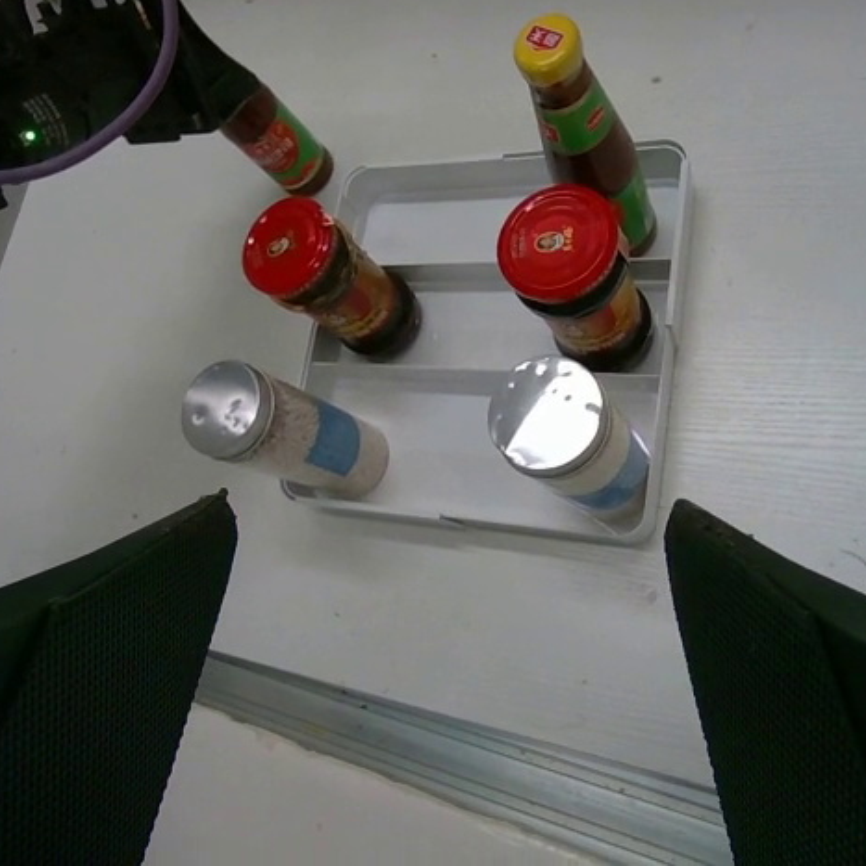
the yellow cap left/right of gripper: Right
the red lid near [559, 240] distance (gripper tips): 10.3 inches
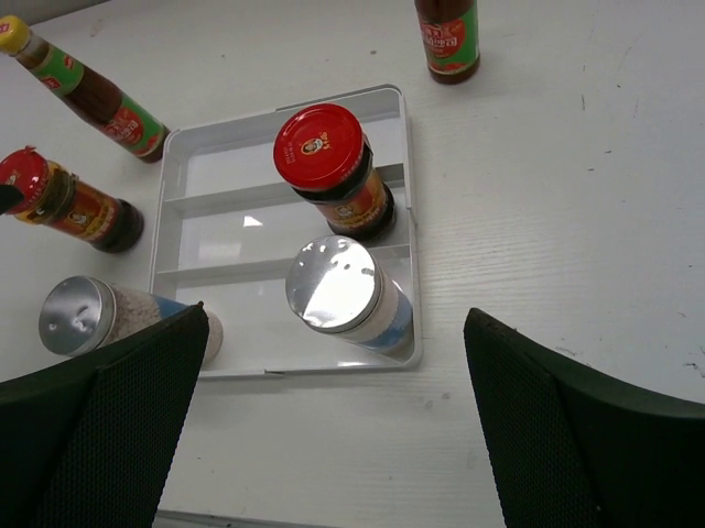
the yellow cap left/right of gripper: Left
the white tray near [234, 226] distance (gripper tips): 13.6 inches
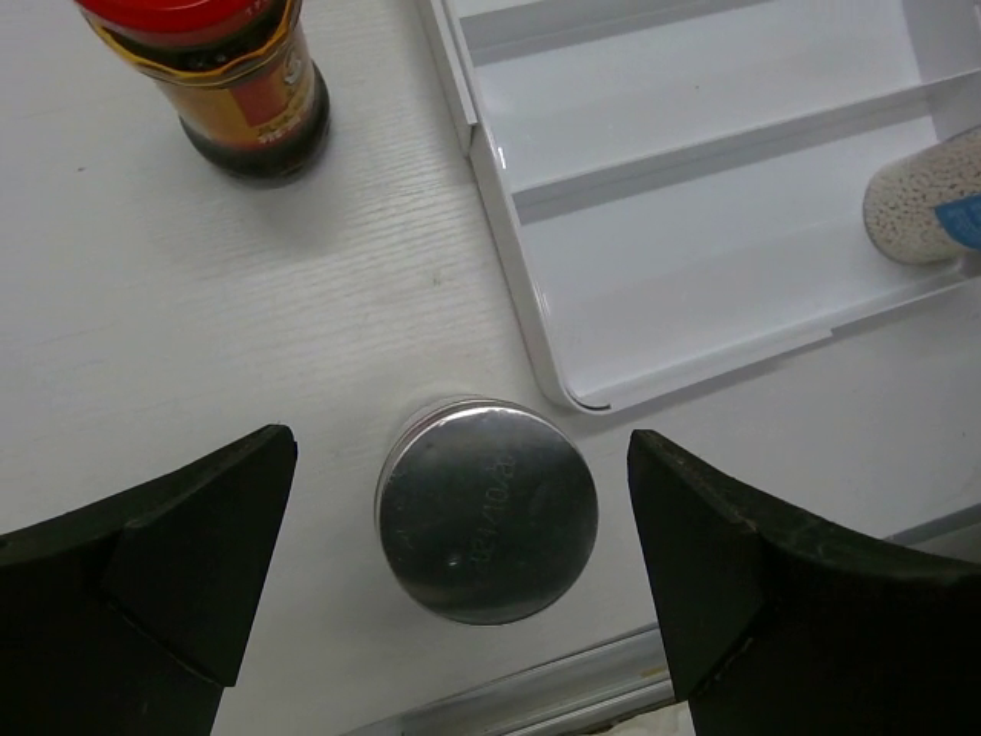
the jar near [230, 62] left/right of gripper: Left
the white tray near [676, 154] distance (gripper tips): 9.0 inches
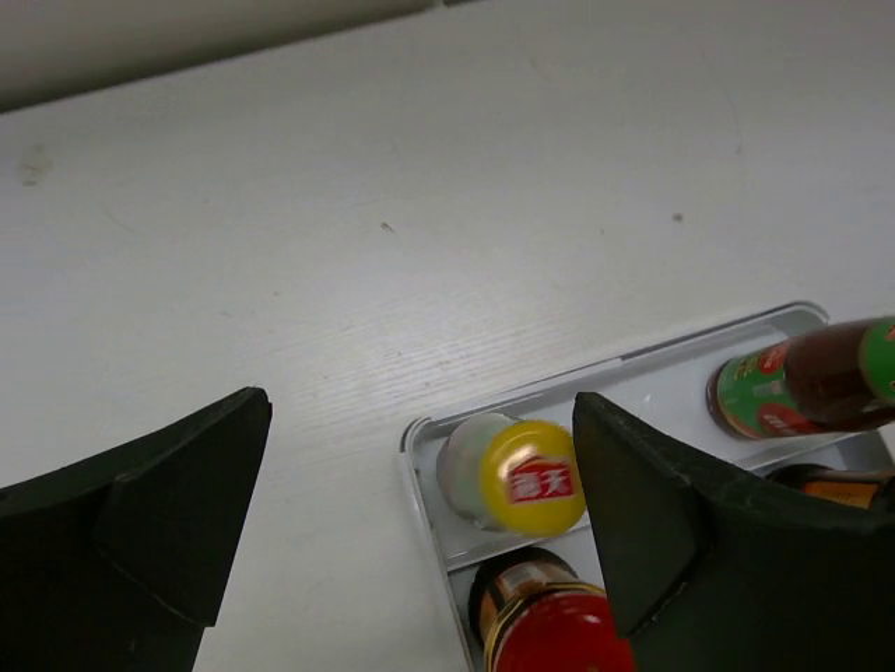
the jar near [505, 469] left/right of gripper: Right
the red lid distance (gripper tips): 4.3 inches
